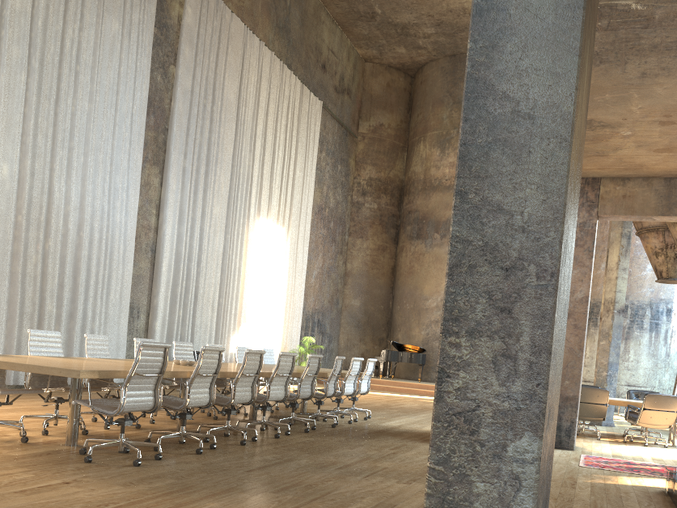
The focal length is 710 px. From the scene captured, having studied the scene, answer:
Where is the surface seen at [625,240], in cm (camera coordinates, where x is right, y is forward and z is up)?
(626, 1580, 27)

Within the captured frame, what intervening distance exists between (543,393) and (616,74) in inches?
196

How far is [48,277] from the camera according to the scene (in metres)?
11.8

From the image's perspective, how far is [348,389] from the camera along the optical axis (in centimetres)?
1085

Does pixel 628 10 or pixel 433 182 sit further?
pixel 433 182

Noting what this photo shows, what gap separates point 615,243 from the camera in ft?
52.1

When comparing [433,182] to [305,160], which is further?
[433,182]

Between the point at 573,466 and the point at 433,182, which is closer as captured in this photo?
the point at 573,466

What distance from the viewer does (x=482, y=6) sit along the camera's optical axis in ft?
10.1

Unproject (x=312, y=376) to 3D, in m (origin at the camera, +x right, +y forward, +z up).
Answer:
(-0.34, 9.36, -1.63)

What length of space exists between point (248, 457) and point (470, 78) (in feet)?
15.1

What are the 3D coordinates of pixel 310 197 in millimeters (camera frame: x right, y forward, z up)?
(-843, 22280, 1677)

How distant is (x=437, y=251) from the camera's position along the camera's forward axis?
81.1 feet

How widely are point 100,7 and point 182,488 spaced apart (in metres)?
10.4

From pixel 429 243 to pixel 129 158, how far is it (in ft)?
43.5

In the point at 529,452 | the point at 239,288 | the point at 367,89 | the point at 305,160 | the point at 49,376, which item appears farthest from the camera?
the point at 367,89

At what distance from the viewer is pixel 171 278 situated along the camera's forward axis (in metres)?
15.1

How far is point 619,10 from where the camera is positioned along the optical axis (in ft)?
18.9

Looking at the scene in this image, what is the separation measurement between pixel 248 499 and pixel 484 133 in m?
3.04

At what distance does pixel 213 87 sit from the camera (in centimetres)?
1677

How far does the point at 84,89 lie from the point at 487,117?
36.6ft

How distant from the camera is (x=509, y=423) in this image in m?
2.77

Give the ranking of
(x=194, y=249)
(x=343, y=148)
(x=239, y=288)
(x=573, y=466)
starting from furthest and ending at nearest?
(x=343, y=148), (x=239, y=288), (x=194, y=249), (x=573, y=466)
